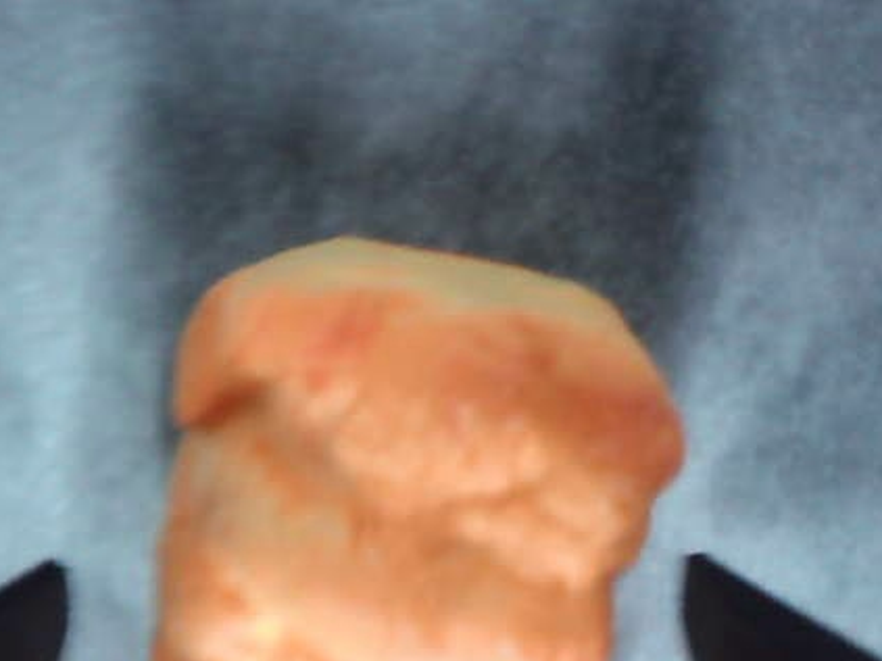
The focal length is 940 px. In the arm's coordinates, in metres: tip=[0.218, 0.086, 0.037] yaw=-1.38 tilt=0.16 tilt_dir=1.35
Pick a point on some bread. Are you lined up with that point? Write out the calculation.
Bread: at (409, 574)
Spot straight below the gripper: (380, 587)
Offset right in the image ≈ 0.006 m
Offset up in the image ≈ 0.019 m
Image right, in the arm's axes = (cos(yaw), sin(yaw)) = (cos(-1.38), sin(-1.38)) = (0.190, -0.982)
Image up, in the arm's axes = (-sin(yaw), cos(yaw)) = (0.982, 0.190)
Move = offset right × image right + offset up × image up = 0.006 × (0.190, -0.982) + 0.019 × (0.982, 0.190) = (0.020, -0.002) m
New position = tip + move = (0.218, 0.086) + (0.020, -0.002) = (0.238, 0.084) m
Distance to move = √(0.020² + (-0.002)²) = 0.02010 m
Lined up (within 0.02 m)? 0.02010 ≥ 0.02, so no
